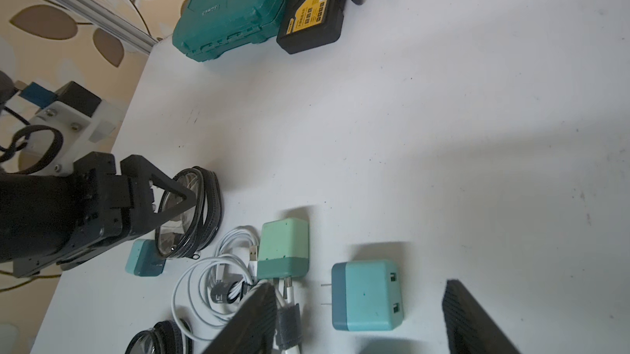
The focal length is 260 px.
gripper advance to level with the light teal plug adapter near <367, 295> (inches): 2.2
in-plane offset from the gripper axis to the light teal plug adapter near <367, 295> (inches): right 0.3, then down 3.0
